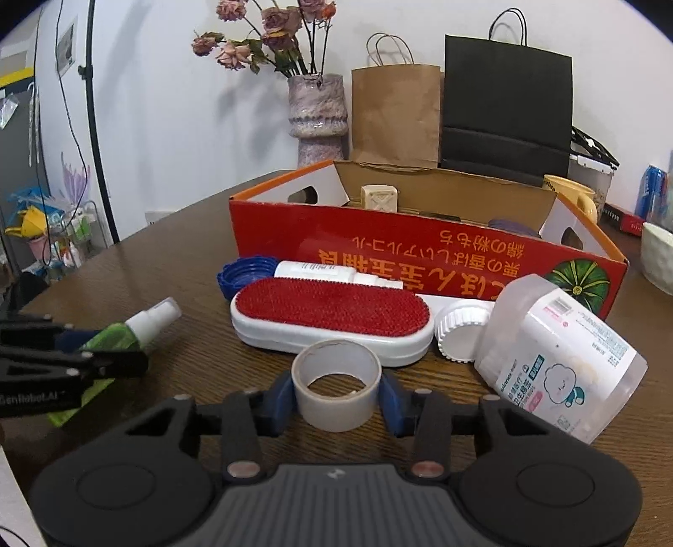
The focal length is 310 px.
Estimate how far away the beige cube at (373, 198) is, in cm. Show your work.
Real size ≈ 4.9 cm
Edge pixels: (360, 198), (397, 198)
Size in pixels = 397 - 360 = 37 px
Depth = focal length * real size / size in pixels = 310 * 4.9 / 37 = 41.1 cm
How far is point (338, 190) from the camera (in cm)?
43.4
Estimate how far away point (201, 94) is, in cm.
76.9
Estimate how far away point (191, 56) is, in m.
0.69
